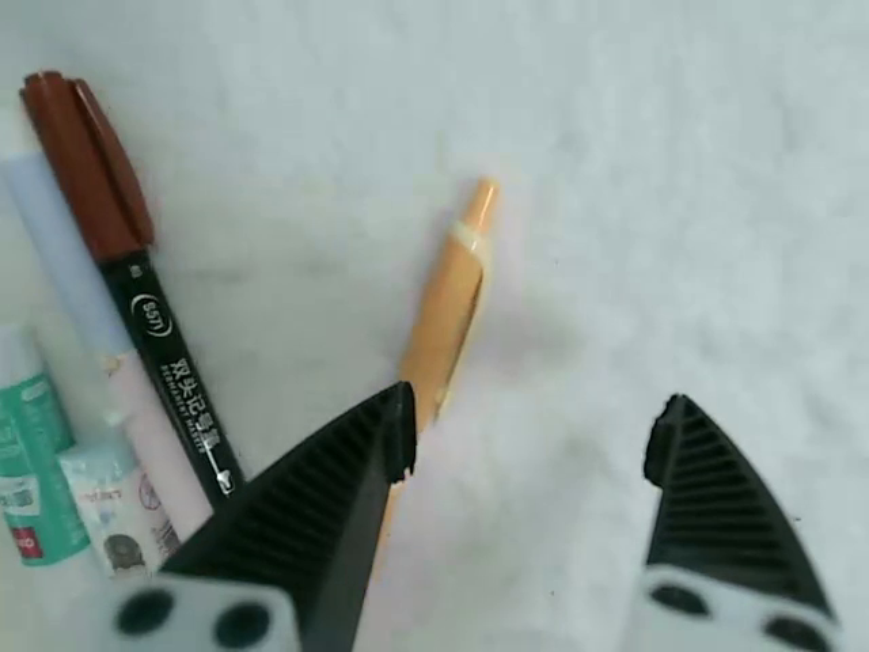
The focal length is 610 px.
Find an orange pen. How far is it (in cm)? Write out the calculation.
Position in the image: (447, 306)
Edges: (422, 297), (476, 314)
Span in the image = √((476 - 422)² + (314 - 297)²) = 57 px
Physical span ≈ 1.5 cm
Distance = focal length · physical span / span in the image = 610 · 1.5 / 57 = 16.1 cm
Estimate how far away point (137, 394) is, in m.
0.169
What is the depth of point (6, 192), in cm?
16.3
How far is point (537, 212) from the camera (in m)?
0.151
